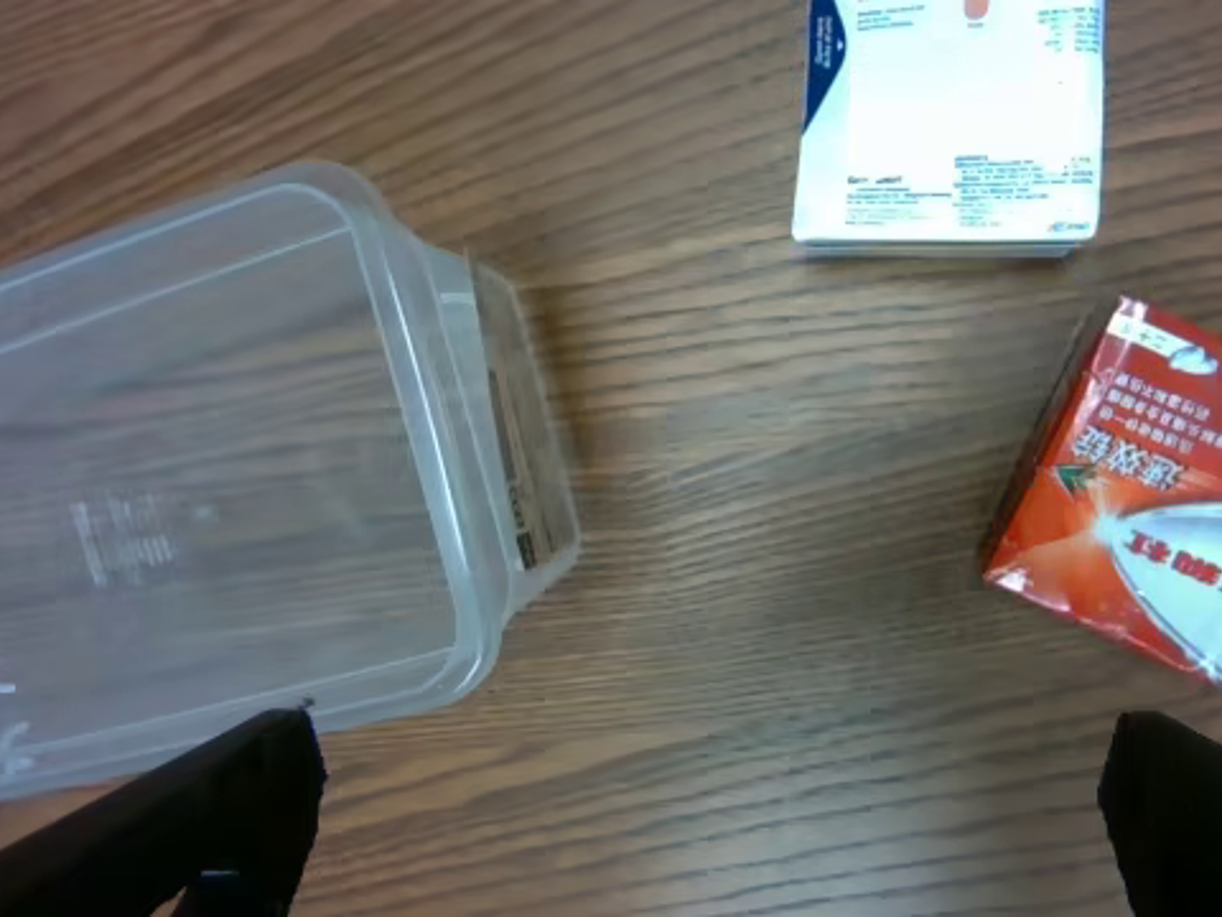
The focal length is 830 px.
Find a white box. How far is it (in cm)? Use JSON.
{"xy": [953, 113], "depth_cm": 21.8}
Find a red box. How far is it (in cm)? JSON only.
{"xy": [1197, 436], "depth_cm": 21.8}
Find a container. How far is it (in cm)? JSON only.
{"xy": [235, 495], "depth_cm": 31.8}
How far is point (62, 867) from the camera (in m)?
0.061
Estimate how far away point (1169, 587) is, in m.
0.221
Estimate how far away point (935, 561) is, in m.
0.266
